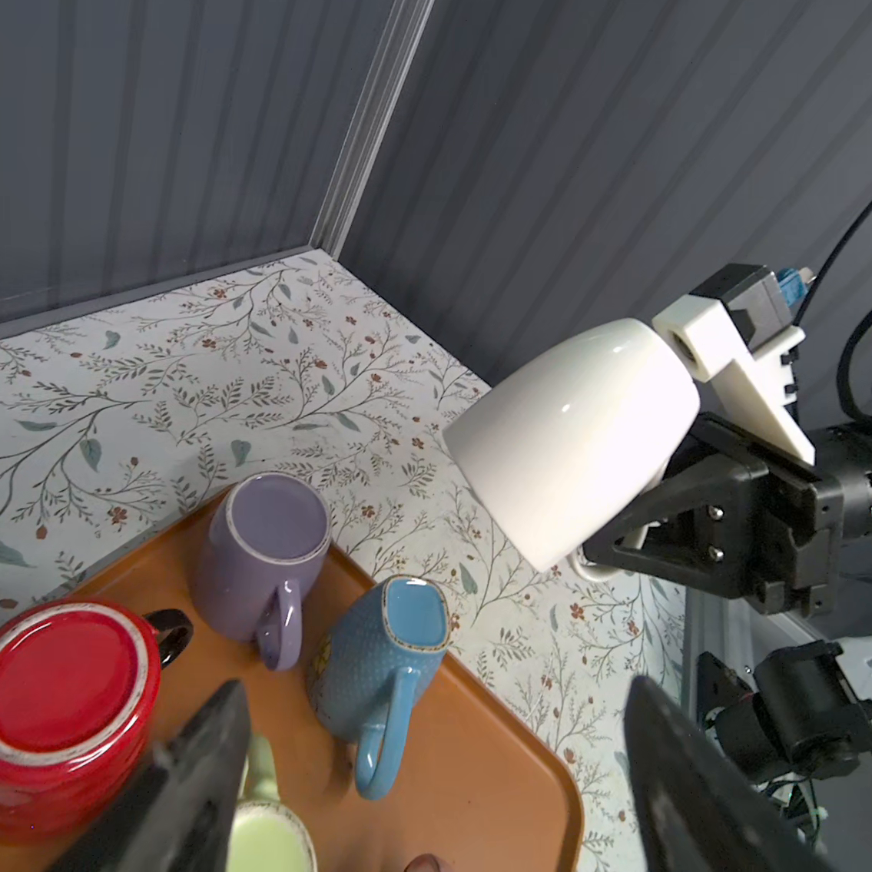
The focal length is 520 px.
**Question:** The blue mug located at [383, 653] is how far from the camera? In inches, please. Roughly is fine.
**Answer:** 13 in.

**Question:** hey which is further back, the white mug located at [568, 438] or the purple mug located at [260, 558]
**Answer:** The purple mug.

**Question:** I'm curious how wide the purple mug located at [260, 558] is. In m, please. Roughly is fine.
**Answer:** 0.08 m.

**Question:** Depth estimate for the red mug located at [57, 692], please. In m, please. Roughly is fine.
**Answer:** 0.24 m.

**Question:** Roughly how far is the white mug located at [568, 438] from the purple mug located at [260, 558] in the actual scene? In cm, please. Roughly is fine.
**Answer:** 22 cm.

